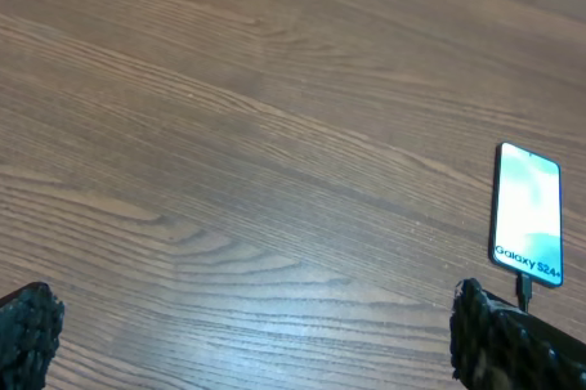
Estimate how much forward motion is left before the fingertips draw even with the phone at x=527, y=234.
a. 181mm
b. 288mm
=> b
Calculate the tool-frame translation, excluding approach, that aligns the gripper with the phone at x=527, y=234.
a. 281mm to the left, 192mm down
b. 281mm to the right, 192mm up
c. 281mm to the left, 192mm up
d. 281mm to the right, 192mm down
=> d
